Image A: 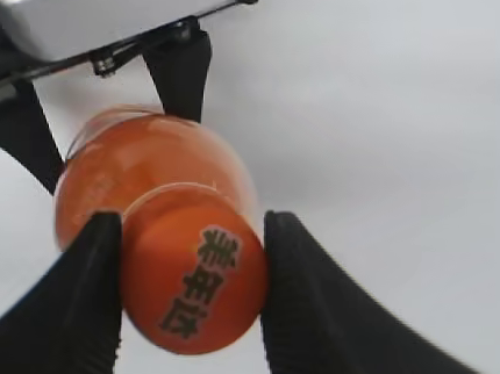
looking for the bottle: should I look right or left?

left

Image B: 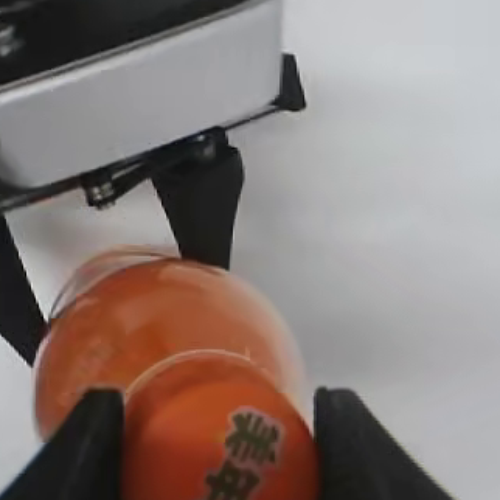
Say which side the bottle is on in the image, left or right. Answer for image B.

left

